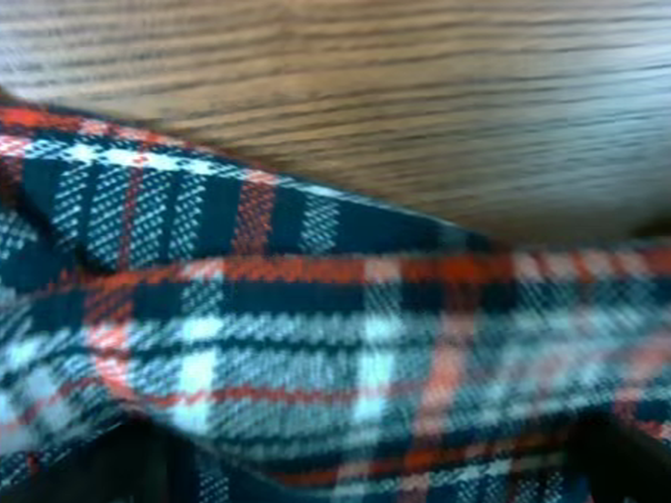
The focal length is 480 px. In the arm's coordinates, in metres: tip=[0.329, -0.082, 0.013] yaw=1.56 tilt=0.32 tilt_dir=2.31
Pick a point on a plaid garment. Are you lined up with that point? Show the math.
Plaid garment: at (373, 354)
Spot straight below the gripper: (370, 425)
Error right in the picture ≈ 0.001 m
Error up in the picture ≈ 0.016 m
Picture right, in the arm's axes = (cos(yaw), sin(yaw)) = (cos(1.56), sin(1.56)) = (0.011, 1.000)
Picture up, in the arm's axes = (-sin(yaw), cos(yaw)) = (-1.000, 0.011)
Move = error right · picture right + error up · picture up = 0.001 · (0.011, 1.000) + 0.016 · (-1.000, 0.011) = (-0.016, 0.001) m
Goal = tip + move = (0.329, -0.082) + (-0.016, 0.001) = (0.313, -0.081) m
Length of the move = √((-0.016)² + 0.001²) = 0.016 m
Lined up (within 0.02 m)? 0.016 < 0.02, so yes
